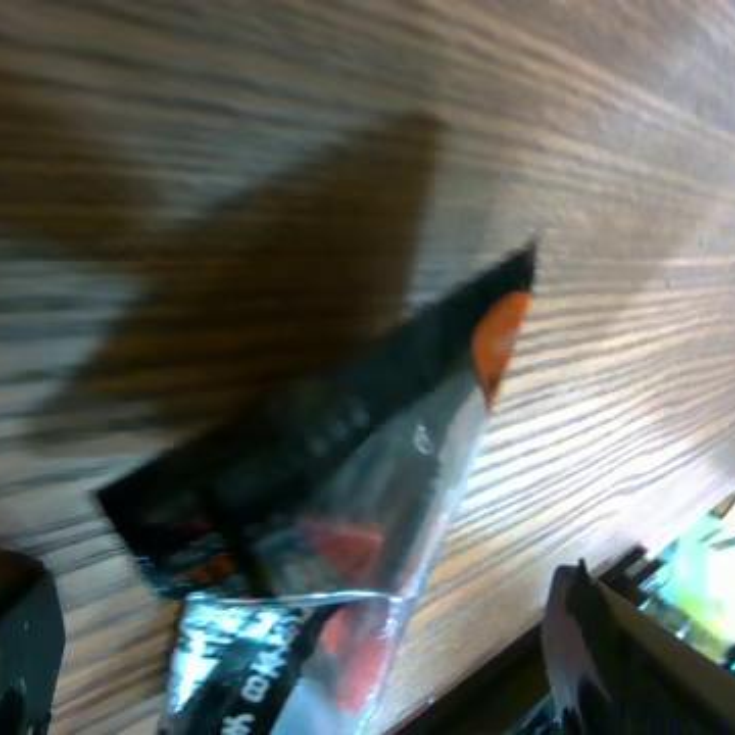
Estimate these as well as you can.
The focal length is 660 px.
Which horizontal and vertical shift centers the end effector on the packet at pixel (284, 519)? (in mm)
left: 2 millimetres; up: 18 millimetres
